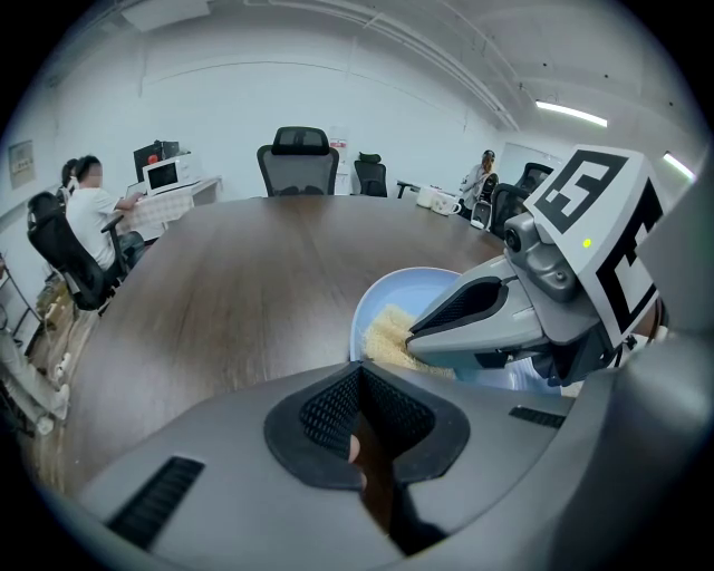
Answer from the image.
Comparing how far the sponge at pixel (x=385, y=334) and point (x=408, y=303) are from the camera, the nearer is the sponge at pixel (x=385, y=334).
Compared with point (x=411, y=254), point (x=337, y=187) is farther from the lens by 80.9 inches.
The depth of point (x=286, y=231) exceeds that of point (x=308, y=319) by 6.4 inches.
